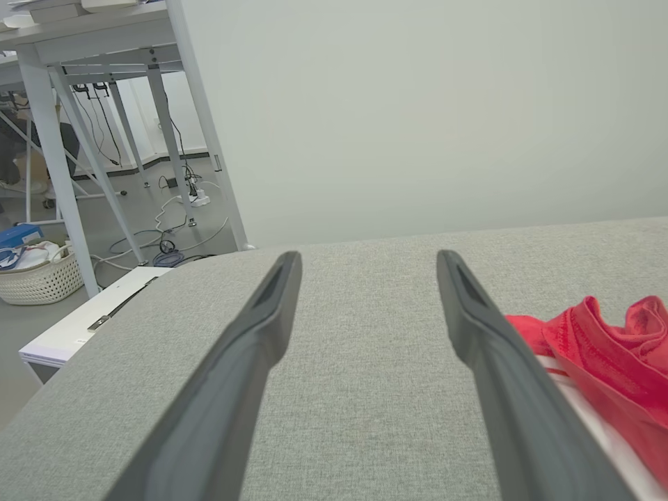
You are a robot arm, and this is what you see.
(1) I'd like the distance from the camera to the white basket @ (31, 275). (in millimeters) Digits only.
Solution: 1233
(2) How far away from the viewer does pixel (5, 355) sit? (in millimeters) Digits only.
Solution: 1079
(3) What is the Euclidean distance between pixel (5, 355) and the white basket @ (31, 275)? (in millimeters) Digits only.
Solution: 291
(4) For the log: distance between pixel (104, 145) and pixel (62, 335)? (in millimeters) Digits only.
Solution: 2303
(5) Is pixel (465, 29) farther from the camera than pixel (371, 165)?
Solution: no
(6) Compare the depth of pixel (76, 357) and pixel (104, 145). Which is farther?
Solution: pixel (104, 145)
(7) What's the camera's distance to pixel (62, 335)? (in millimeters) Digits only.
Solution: 754
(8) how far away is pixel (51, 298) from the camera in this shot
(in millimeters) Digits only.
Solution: 1294
